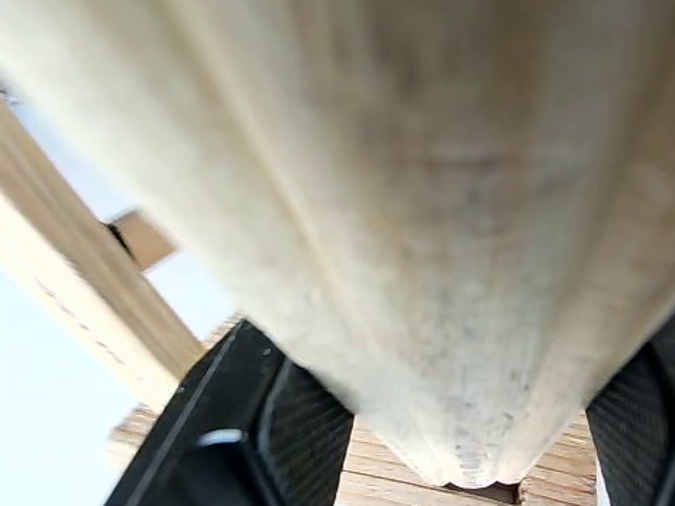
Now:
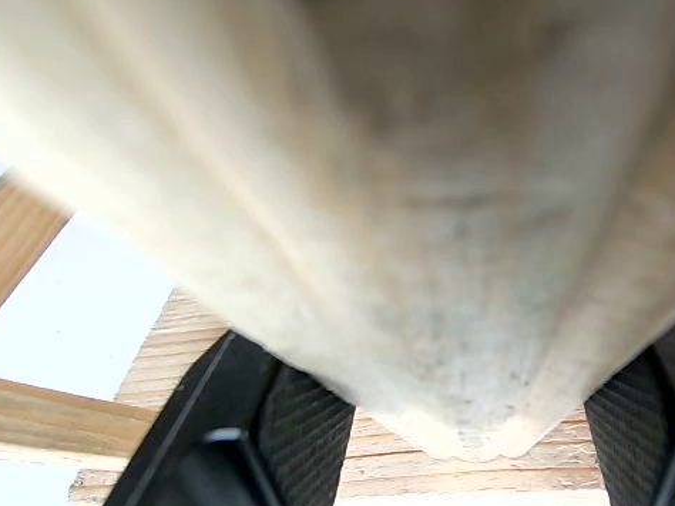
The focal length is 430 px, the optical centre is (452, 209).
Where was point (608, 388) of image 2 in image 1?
on the gripper
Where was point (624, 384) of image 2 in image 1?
on the gripper
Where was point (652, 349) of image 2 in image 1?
on the gripper
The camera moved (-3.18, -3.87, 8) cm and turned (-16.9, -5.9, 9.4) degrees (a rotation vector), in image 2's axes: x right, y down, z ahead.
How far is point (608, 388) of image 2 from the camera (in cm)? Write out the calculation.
Match in image 1: it moves with the camera, so can't triangulate
Depth: about 7.3 cm
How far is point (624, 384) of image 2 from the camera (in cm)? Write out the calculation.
Match in image 1: it moves with the camera, so can't triangulate
Depth: about 6.8 cm
